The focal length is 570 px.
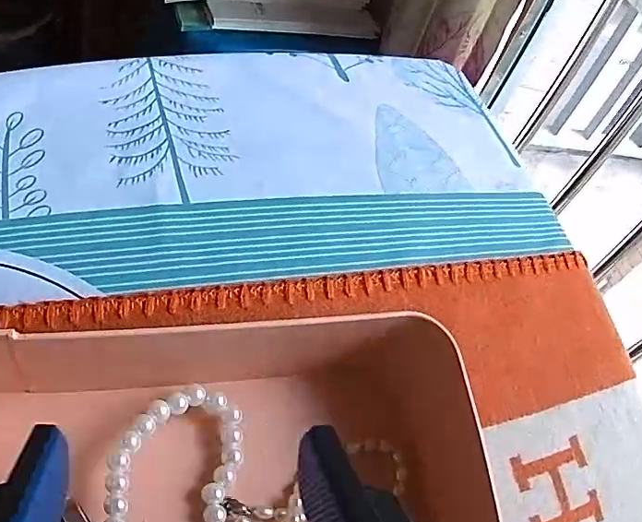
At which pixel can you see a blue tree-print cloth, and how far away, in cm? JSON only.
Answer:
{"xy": [88, 153], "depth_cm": 25.1}

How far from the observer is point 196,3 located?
643 millimetres

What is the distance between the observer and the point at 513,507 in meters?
0.217

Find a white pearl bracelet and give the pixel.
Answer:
(180, 517)

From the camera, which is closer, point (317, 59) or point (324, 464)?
point (324, 464)

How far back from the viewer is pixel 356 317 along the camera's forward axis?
0.185m

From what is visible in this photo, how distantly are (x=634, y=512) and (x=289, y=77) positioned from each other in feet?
0.996

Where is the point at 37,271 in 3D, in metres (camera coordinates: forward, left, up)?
(0.210, 0.114, -0.003)

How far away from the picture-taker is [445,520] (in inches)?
7.32

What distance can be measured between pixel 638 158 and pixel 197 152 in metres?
1.610

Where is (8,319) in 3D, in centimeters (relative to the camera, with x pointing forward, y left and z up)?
(19.1, 11.8, -2.2)

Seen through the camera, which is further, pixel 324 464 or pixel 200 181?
pixel 200 181

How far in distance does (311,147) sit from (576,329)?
0.171m

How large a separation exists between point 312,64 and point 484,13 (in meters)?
0.308

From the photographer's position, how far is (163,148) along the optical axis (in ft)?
0.867

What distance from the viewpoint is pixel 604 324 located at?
291mm

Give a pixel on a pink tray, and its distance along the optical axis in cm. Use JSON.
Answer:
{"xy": [461, 404], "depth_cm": 18.5}

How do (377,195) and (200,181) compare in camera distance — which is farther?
(377,195)

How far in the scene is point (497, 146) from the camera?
1.148 feet

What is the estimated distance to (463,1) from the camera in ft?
1.788
